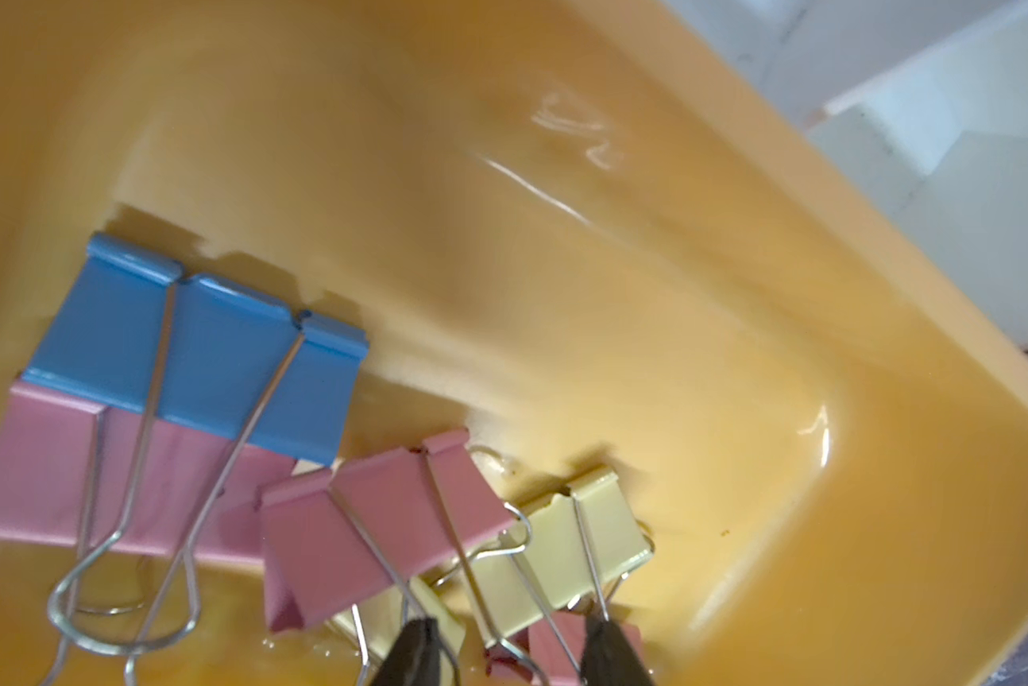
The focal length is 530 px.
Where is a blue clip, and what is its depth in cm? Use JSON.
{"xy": [236, 325], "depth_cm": 10.2}
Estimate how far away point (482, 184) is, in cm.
11.3
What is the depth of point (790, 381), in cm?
16.5
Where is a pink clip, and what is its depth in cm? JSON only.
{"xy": [326, 571], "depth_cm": 10.0}
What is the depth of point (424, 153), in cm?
10.6
